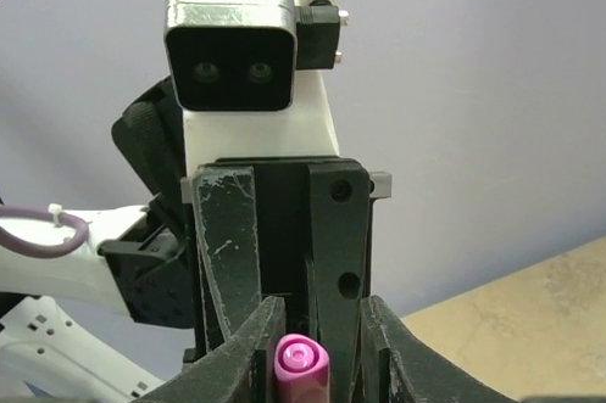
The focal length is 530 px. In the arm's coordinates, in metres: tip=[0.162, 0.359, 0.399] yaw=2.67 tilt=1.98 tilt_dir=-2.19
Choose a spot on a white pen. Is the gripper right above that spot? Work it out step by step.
White pen: at (301, 357)
Where the gripper would land: (355, 386)
Offset right in the picture ≈ -0.001 m
Offset up in the picture ≈ -0.033 m (as if seen from straight overhead; perspective puts the point's pixel above the landing spot)
Picture right, in the arm's axes = (cos(yaw), sin(yaw)) = (cos(2.67), sin(2.67)) = (-0.891, 0.454)
Picture up, in the arm's axes = (-sin(yaw), cos(yaw)) = (-0.454, -0.891)
Move = offset right × picture right + offset up × picture up = -0.001 × (-0.891, 0.454) + (-0.033) × (-0.454, -0.891) = (0.016, 0.029) m
New position = tip + move = (0.162, 0.359) + (0.016, 0.029) = (0.178, 0.388) m
Length of the move = √(0.016² + 0.029²) = 0.033 m
Lined up (within 0.02 m)? 0.033 ≥ 0.02, so no
